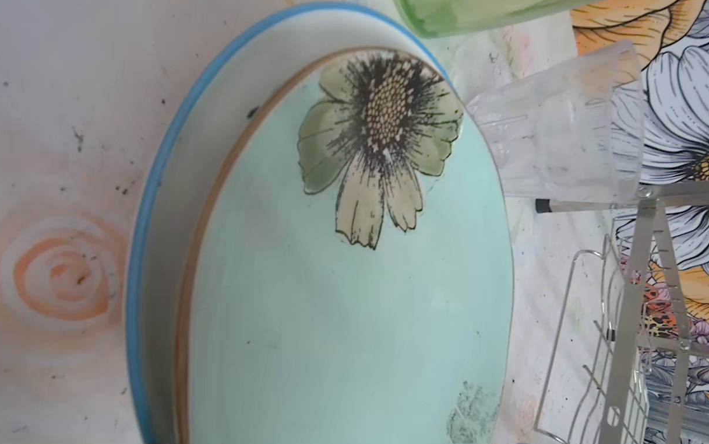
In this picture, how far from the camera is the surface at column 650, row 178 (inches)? 21.0 inches
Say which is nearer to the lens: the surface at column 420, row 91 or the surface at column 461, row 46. the surface at column 420, row 91
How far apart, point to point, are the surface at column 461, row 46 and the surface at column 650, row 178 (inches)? 16.3 inches
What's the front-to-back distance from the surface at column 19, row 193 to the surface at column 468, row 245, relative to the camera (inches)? 3.9 inches
